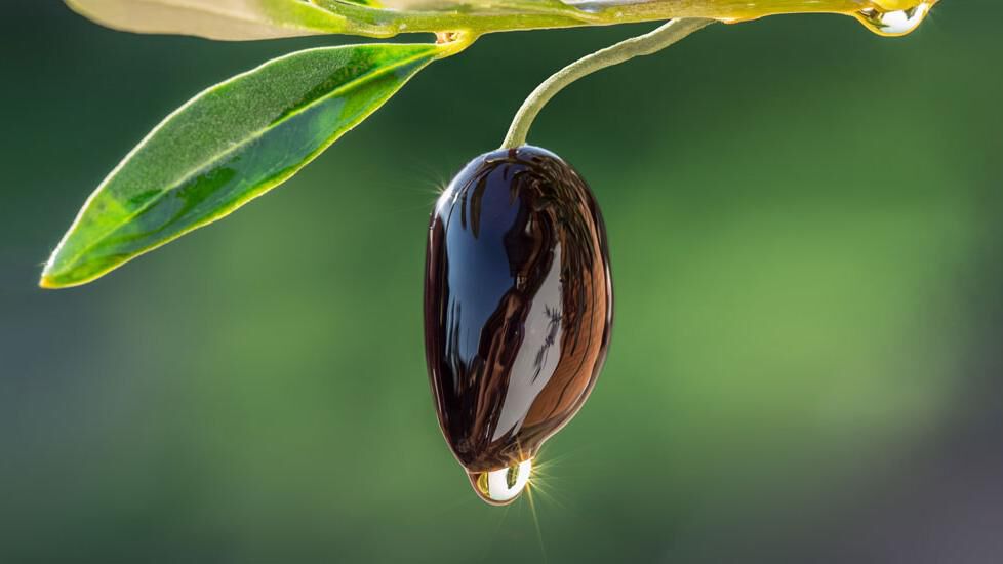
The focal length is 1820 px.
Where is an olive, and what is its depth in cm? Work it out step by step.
Location: (514, 312)
Endpoints: (498, 502), (526, 146)
Apparent size = sqrt((526 - 498)^2 + (502 - 146)^2) = 357 px
Physical size ≈ 2.8 cm
Distance from the camera = focal length * physical size / apparent size = 1820 * 2.8 / 357 = 14.3 cm
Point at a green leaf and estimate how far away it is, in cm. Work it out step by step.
Location: (229, 152)
Endpoints: (41, 281), (459, 47)
Apparent size = sqrt((459 - 41)^2 + (281 - 47)^2) = 479 px
Physical size ≈ 3.4 cm
Distance from the camera = focal length * physical size / apparent size = 1820 * 3.4 / 479 = 12.9 cm
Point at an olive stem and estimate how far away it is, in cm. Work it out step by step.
Location: (598, 65)
Endpoints: (502, 143), (713, 19)
Apparent size = sqrt((713 - 502)^2 + (143 - 19)^2) = 245 px
Physical size ≈ 1.7 cm
Distance from the camera = focal length * physical size / apparent size = 1820 * 1.7 / 245 = 12.6 cm
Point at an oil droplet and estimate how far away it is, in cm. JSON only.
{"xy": [502, 482], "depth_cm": 14.6}
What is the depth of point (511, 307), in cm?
13.7
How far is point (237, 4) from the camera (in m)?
0.125
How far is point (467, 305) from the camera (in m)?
0.138
